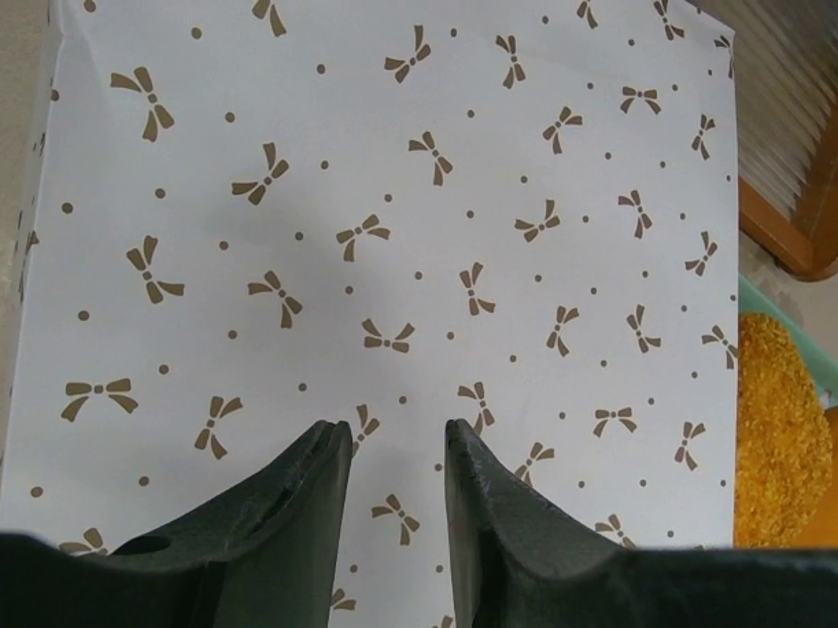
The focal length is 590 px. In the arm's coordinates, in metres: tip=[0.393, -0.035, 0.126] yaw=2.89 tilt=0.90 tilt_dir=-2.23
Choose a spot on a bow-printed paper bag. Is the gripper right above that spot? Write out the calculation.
Bow-printed paper bag: pixel (377, 220)
Going straight down, the gripper lands at: (340, 407)
Gap right in the image: about 0.012 m
Gap up in the image: about 0.059 m
Image right, in the arm's axes = (cos(yaw), sin(yaw)) = (cos(2.89), sin(2.89)) = (-0.969, 0.249)
Image up, in the arm's axes = (-sin(yaw), cos(yaw)) = (-0.249, -0.969)
Move = gap right * image right + gap up * image up = 0.012 * (-0.969, 0.249) + 0.059 * (-0.249, -0.969) = (-0.026, -0.054) m
New position = tip + move = (0.393, -0.035) + (-0.026, -0.054) = (0.367, -0.089) m
Length of the move = sqrt((-0.026)^2 + (-0.054)^2) = 0.060 m
Lined up (within 0.02 m)? 0.060 >= 0.02, so no
